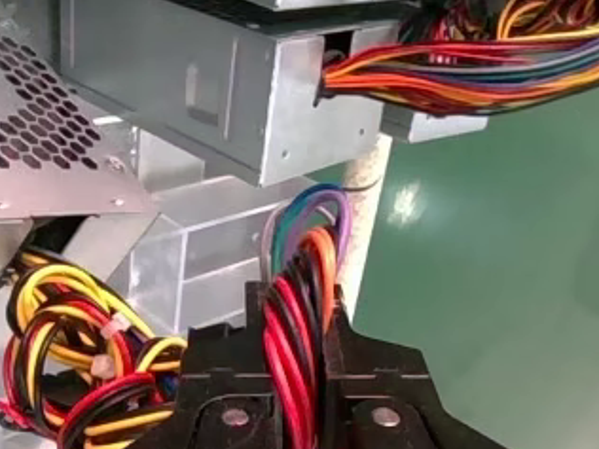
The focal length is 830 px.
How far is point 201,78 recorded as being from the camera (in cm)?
36.4

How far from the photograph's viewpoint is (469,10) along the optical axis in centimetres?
39.1

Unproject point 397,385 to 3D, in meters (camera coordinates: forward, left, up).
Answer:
(0.128, -0.015, -0.025)

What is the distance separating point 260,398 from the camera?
0.124 meters

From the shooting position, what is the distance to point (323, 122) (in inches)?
14.82

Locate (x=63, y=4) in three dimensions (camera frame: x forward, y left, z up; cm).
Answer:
(41.1, 11.7, 10.8)

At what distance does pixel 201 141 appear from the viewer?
375mm

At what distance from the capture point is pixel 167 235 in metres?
0.502

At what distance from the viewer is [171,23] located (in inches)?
14.44

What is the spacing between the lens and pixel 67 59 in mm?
425

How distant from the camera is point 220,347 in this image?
0.460 feet
